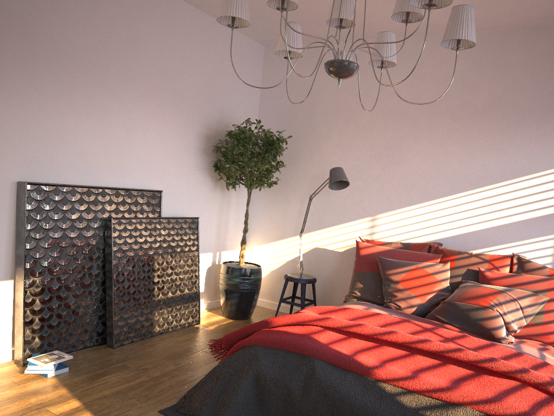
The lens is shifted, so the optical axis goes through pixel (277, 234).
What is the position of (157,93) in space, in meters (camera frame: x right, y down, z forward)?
(-1.03, -1.21, 4.11)

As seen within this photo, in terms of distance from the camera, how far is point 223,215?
16.9 feet

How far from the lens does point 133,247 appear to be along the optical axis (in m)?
3.88

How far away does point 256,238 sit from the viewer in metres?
5.50

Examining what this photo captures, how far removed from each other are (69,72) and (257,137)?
1.76 meters

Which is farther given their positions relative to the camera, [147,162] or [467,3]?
[147,162]

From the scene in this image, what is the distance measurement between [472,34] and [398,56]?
2494 millimetres

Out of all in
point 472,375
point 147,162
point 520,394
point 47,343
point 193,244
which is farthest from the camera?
point 193,244

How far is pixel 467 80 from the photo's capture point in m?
4.28

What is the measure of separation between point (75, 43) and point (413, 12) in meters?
2.36

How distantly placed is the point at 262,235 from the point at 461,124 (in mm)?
2374

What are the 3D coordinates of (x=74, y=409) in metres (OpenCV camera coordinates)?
(-1.16, 1.00, 2.74)

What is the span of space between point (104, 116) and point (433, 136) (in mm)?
2884

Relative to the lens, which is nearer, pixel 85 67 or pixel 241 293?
pixel 85 67

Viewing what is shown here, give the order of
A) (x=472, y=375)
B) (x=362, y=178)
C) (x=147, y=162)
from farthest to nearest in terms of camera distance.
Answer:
(x=362, y=178)
(x=147, y=162)
(x=472, y=375)

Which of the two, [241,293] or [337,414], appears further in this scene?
[241,293]

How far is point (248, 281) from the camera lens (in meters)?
4.75

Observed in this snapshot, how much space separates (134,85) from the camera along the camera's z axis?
3897 millimetres

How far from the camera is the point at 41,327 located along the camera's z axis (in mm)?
3332

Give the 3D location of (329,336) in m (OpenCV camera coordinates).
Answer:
(0.31, 0.60, 2.80)

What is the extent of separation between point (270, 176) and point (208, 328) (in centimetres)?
157

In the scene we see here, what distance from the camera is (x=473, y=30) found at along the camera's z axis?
2.23m

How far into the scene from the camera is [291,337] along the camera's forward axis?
2800 millimetres
